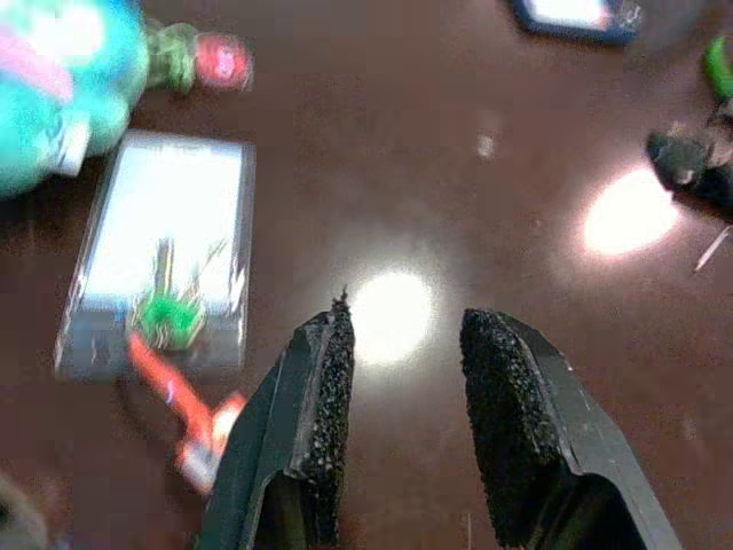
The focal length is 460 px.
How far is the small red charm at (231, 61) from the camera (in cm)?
25.1
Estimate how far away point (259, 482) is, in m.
0.063
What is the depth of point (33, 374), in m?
0.159
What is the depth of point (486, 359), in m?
0.097
